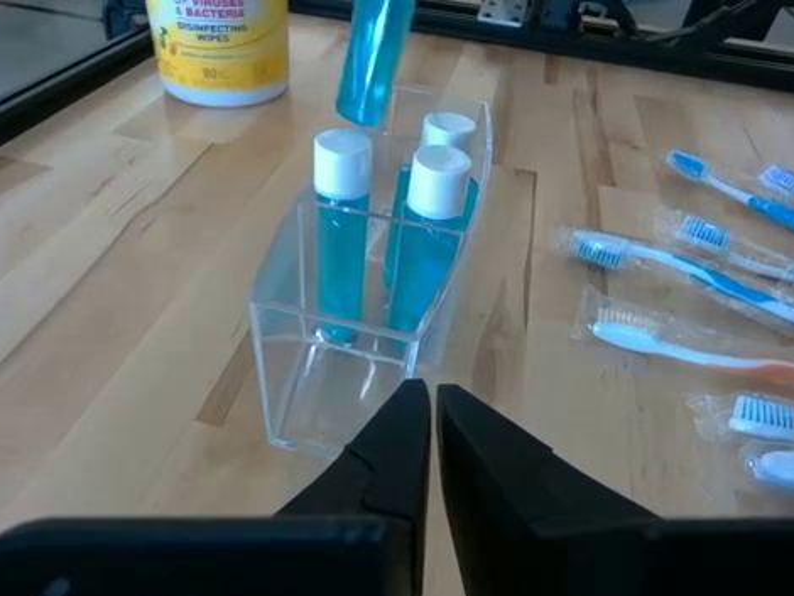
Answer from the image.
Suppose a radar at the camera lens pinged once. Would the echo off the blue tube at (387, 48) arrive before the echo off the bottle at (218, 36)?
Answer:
Yes
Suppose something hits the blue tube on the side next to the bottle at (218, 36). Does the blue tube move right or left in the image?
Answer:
Right
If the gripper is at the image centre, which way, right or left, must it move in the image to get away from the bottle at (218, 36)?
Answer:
Right
